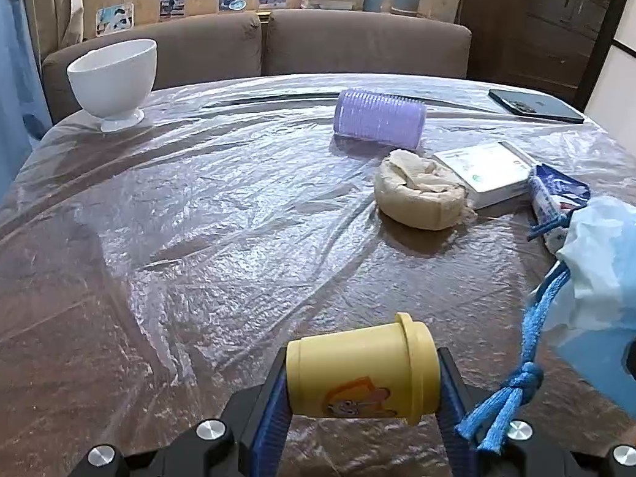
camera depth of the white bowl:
22.4 cm
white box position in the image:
(488, 165)
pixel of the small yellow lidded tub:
(361, 374)
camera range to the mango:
mango not found
